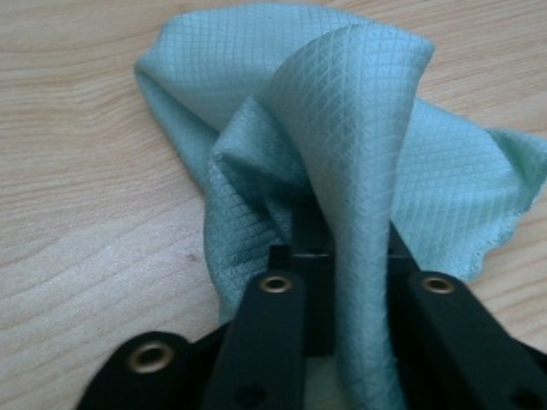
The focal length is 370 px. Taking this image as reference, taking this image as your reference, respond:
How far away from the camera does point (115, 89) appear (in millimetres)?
147

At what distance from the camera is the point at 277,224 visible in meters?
0.100

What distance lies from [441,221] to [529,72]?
112 mm

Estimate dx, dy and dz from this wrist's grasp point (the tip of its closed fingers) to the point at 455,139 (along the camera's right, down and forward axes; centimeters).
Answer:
(4.3, -2.9, 0.5)

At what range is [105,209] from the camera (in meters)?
0.124

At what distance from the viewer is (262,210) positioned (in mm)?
100

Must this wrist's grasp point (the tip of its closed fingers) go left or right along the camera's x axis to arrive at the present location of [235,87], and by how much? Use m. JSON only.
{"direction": "left", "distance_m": 0.028}

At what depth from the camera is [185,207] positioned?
0.412 feet

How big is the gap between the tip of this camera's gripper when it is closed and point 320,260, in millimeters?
37

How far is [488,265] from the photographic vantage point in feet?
0.362

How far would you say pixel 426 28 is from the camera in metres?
0.173

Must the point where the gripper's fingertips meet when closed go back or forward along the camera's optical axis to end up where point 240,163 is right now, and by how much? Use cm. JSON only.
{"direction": "back", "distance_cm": 1.8}

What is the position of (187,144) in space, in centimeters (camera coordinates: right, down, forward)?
(-2.8, -2.0, 12.2)

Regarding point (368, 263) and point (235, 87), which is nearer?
point (368, 263)

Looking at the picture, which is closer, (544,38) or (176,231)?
(176,231)

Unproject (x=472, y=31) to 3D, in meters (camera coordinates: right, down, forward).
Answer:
(0.097, -0.085, 0.174)

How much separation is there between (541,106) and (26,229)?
0.204 m

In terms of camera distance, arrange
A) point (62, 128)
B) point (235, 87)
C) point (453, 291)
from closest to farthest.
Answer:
point (453, 291) < point (235, 87) < point (62, 128)

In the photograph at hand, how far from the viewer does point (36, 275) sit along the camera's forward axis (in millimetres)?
114

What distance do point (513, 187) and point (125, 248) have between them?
12.4cm

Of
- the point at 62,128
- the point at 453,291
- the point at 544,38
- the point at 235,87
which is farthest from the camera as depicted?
the point at 544,38

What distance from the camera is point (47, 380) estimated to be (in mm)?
102

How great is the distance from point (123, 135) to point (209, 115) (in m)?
0.044

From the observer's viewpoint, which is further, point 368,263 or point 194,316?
point 194,316

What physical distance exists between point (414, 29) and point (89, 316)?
0.178 meters

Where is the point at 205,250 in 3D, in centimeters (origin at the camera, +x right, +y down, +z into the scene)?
(-1.7, 1.2, 9.8)

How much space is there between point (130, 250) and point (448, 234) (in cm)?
9.6
